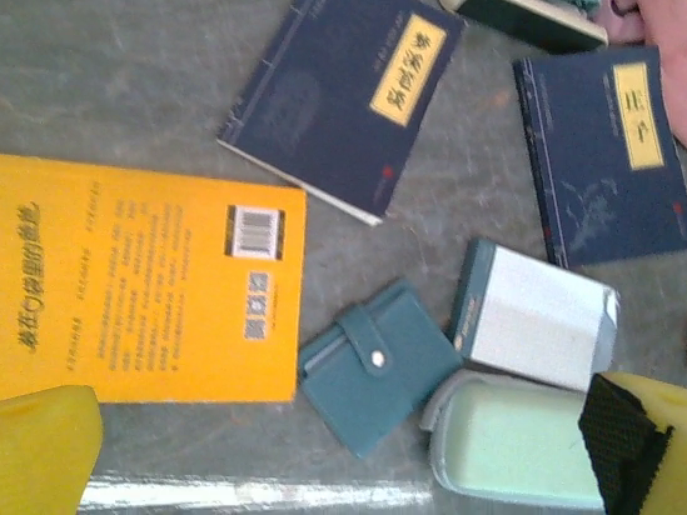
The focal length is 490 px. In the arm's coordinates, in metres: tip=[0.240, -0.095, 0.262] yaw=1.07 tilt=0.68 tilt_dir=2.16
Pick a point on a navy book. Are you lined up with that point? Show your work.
Navy book: pixel (330, 108)
Spot straight below the gripper: (213, 321)
Gap right in the image ≈ 0.080 m
Gap up in the image ≈ 0.151 m
Image right, in the arm's axes = (cos(yaw), sin(yaw)) = (cos(1.07), sin(1.07)) = (0.480, 0.877)
Image up, in the arm's axes = (-sin(yaw), cos(yaw)) = (-0.877, 0.480)
Move = gap right × image right + gap up × image up = 0.080 × (0.480, 0.877) + 0.151 × (-0.877, 0.480) = (-0.094, 0.143) m
New position = tip + move = (0.240, -0.095) + (-0.094, 0.143) = (0.146, 0.048) m
Distance to move = √((-0.094)² + 0.143²) = 0.171 m
Lined up (within 0.02 m)? 0.171 ≥ 0.02, so no
